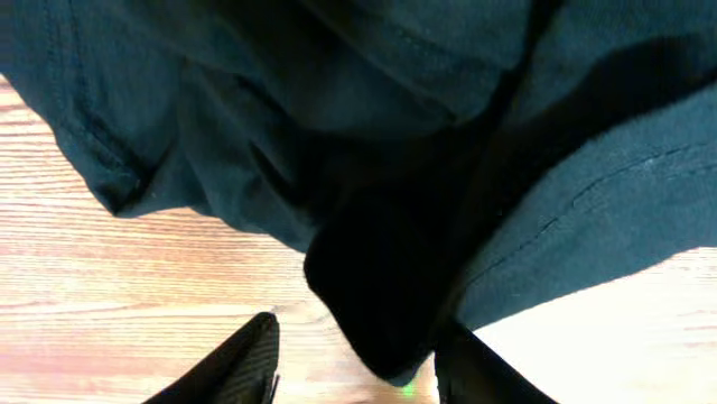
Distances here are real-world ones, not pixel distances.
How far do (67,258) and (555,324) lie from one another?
0.297m

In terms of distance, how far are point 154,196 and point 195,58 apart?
0.208ft

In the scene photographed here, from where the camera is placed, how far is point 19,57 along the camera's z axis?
0.384 feet

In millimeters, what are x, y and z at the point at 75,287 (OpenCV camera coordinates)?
(-180, 54, 228)

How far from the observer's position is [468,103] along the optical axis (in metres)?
0.110

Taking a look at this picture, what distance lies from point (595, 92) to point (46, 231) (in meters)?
0.254

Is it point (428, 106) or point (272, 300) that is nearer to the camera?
point (428, 106)

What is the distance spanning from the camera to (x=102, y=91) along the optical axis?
0.417 feet

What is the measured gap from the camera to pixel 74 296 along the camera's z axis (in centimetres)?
23.6

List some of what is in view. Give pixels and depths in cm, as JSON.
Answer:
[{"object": "black cloth", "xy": [335, 112], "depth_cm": 11.3}]

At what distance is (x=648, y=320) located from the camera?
221mm

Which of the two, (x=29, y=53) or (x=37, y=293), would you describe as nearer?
(x=29, y=53)

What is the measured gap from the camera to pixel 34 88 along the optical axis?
124 millimetres

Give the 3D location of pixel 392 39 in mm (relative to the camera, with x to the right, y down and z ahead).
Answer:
(9, -46, 101)

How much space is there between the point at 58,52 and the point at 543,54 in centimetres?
15.0

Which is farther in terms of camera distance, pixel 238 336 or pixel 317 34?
pixel 317 34

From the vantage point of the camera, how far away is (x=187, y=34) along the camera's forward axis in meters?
0.107

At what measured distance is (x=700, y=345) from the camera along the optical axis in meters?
0.239
